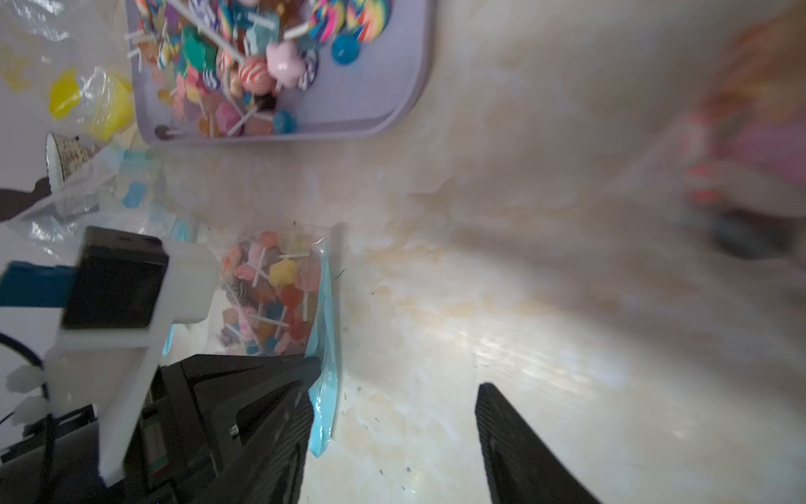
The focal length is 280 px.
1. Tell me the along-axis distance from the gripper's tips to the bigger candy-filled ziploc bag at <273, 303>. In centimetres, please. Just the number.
12
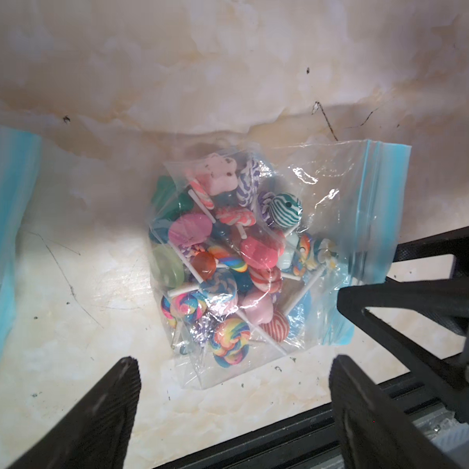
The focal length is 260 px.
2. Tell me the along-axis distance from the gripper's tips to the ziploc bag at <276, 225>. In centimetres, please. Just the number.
8
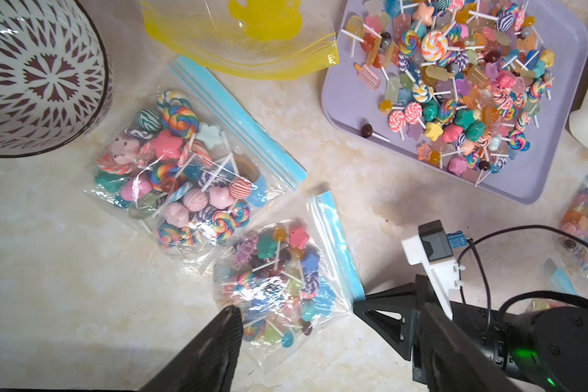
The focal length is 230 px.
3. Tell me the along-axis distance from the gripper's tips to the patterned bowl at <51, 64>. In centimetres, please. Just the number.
13
